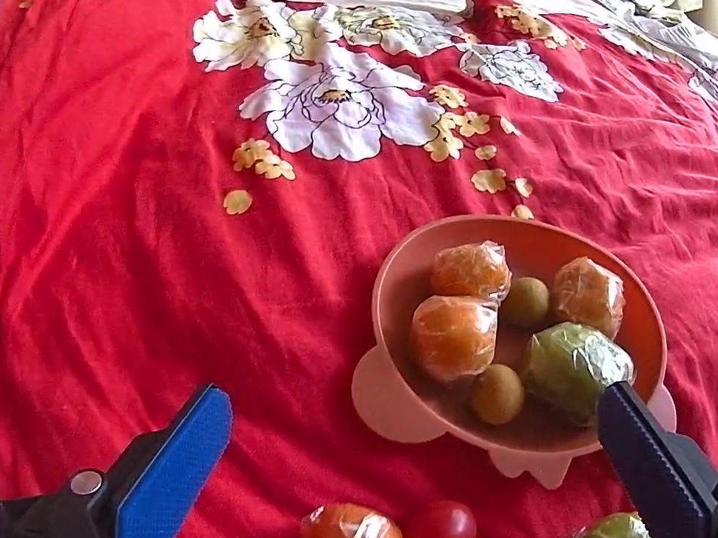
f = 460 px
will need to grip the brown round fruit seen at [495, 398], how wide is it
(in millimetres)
26 millimetres.
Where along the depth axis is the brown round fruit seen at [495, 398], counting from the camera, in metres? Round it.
0.19 metres.
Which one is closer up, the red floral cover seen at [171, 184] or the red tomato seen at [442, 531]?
The red tomato.
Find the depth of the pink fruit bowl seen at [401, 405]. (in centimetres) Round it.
18 centimetres.
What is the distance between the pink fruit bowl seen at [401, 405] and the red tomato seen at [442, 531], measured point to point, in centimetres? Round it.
6 centimetres.
